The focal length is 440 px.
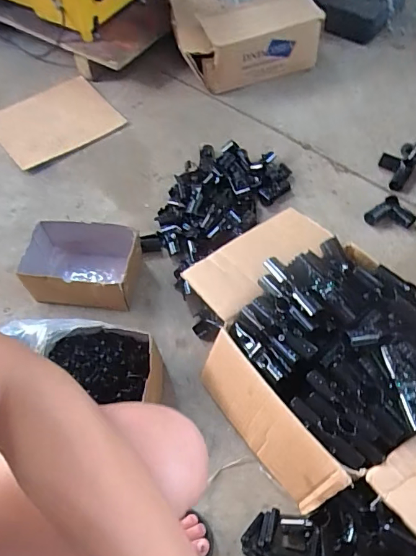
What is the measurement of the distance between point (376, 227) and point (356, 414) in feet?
1.689

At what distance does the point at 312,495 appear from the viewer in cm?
63.0

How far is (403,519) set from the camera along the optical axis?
1.809 ft

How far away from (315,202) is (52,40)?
923 millimetres

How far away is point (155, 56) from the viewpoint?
1370 millimetres

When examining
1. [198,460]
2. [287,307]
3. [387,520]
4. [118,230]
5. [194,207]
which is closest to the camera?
[198,460]

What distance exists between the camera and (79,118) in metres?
1.279

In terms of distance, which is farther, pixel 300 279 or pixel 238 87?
pixel 238 87

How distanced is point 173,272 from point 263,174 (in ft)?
1.039

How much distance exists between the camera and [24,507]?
14.34 inches

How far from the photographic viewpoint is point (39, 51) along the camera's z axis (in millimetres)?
1472

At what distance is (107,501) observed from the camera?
24.9 centimetres

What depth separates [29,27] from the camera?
1457 mm

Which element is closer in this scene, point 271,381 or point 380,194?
point 271,381

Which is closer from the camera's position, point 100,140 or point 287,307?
point 287,307

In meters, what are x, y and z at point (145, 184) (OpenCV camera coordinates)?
(-0.150, -0.218, 1.114)

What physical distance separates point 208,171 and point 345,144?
37.1cm

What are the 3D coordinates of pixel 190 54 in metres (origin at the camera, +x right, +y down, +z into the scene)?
(-0.042, -0.549, 1.204)

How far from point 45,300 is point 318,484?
637 mm

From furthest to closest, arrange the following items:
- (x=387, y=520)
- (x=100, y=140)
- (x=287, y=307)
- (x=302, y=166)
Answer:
(x=100, y=140), (x=302, y=166), (x=287, y=307), (x=387, y=520)

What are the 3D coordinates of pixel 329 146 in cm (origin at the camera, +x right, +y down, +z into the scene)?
(31.1, -32.7, 118.1)

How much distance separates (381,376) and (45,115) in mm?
1125

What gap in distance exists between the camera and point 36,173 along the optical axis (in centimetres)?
116.7
